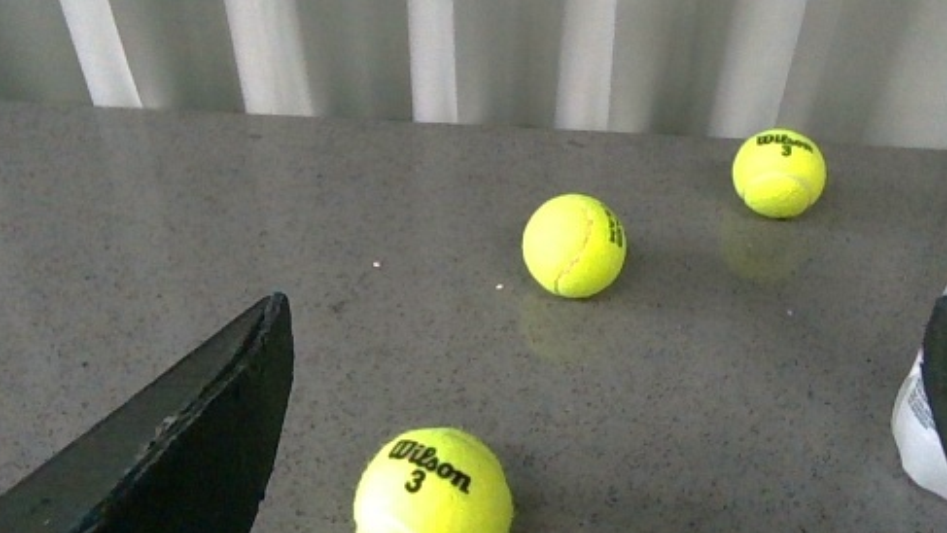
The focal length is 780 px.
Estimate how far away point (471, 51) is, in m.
0.675
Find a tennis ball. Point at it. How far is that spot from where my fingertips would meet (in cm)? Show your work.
Where the fingertips would meet: at (596, 328), depth: about 10.2 cm
Tennis ball: at (432, 508), depth: about 31.2 cm
Forward = object depth - fingertip depth = 31.2 - 10.2 = 21.0 cm
Right of the fingertips: about -4.7 cm
Down from the fingertips: about 11.7 cm
Straight-line distance = sqrt(forward^2 + right^2 + down^2) = sqrt(21.0^2 + (-4.7)^2 + 11.7^2) = 24.5 cm
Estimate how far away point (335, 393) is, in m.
0.432
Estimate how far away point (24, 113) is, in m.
0.692
